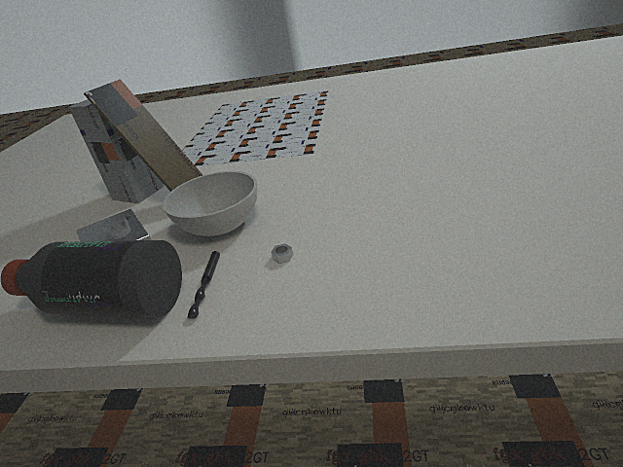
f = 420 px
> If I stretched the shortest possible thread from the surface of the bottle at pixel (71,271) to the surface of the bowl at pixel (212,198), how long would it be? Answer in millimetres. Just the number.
44
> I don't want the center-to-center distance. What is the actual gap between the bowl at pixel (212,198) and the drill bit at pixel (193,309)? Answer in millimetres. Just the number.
22
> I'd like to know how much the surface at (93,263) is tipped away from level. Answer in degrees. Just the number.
28
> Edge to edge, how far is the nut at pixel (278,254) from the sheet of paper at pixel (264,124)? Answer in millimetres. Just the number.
212
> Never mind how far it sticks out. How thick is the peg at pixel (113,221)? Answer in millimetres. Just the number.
23
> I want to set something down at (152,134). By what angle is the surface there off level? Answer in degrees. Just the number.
56
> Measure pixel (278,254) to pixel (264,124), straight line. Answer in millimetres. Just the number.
383
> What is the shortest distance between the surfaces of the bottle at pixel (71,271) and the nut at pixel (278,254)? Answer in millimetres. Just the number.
74
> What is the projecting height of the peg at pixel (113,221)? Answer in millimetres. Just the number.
14
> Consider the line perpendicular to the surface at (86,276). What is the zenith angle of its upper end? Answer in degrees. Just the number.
48
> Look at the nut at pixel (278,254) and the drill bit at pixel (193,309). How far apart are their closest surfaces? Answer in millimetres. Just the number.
49
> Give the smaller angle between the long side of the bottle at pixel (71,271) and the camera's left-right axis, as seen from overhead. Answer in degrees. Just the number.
11
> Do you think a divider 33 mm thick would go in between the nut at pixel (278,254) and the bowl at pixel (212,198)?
Yes
